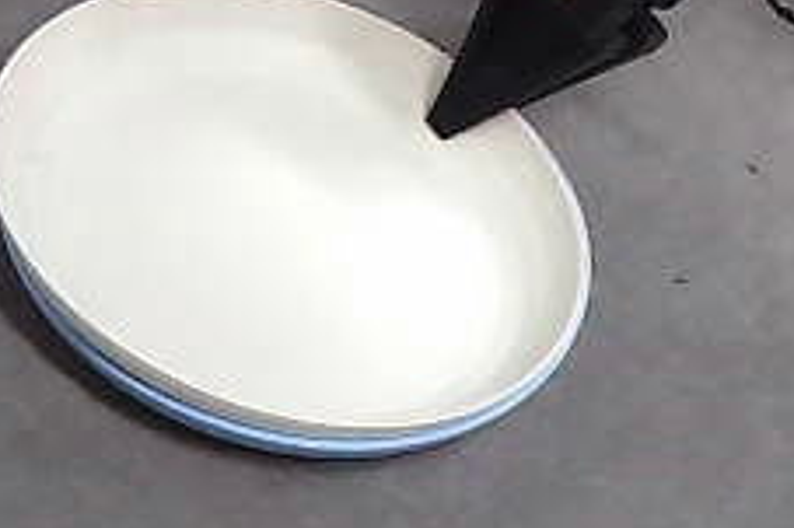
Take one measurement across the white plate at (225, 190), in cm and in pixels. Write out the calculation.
Physical size: about 20.4 cm
Opposite edges: (3, 70), (563, 350)
Size in pixels = sqrt((563 - 3)^2 + (350 - 70)^2) = 626 px
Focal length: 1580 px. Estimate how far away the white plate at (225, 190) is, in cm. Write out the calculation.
Depth = focal length * physical size / size in pixels = 1580 * 20.4 / 626 = 51.5 cm
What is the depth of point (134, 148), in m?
0.544
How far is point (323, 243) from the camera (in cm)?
54.4
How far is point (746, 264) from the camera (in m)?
0.612
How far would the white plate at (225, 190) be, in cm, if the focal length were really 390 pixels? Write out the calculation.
Depth = focal length * physical size / size in pixels = 390 * 20.4 / 626 = 12.7 cm
